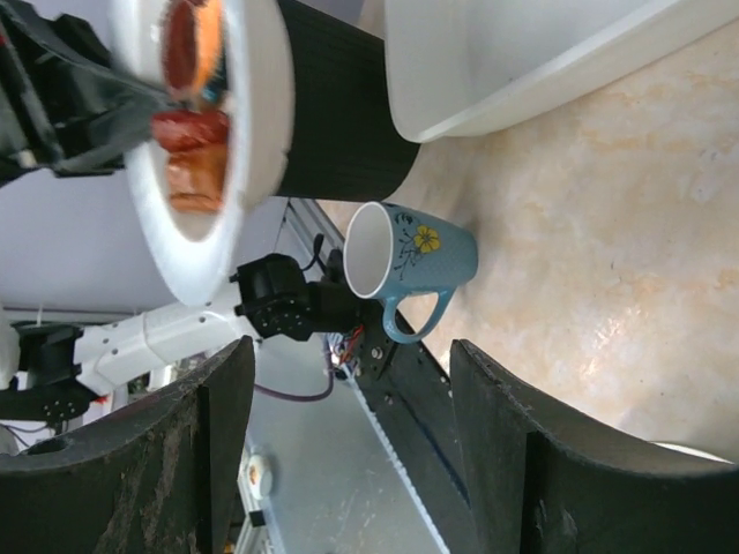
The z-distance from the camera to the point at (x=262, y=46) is 18.2cm.
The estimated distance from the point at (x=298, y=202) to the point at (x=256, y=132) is 65.5cm.
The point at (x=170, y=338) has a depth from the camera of 53.7cm.
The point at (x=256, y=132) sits 18.2cm from the camera.
